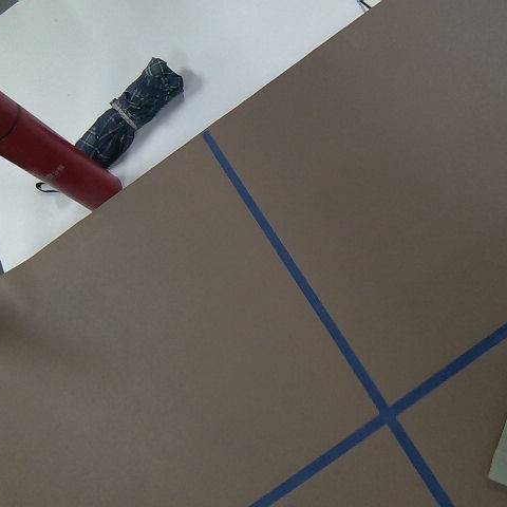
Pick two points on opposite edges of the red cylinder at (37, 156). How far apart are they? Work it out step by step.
Real size ≈ 6.1 cm
Edge pixels: (27, 171), (55, 133)
Apparent size = √((55 - 27)² + (171 - 133)²) = 47 px
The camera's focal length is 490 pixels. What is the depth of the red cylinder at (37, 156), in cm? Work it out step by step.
Depth = focal length · real size / apparent size = 490 · 6.1 / 47 = 63.6 cm
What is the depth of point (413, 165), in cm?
51.7
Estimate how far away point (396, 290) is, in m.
0.475
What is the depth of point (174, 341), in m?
0.523
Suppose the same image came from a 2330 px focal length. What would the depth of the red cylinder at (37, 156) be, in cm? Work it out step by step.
Depth = focal length · real size / apparent size = 2330 · 6.1 / 47 = 302.4 cm
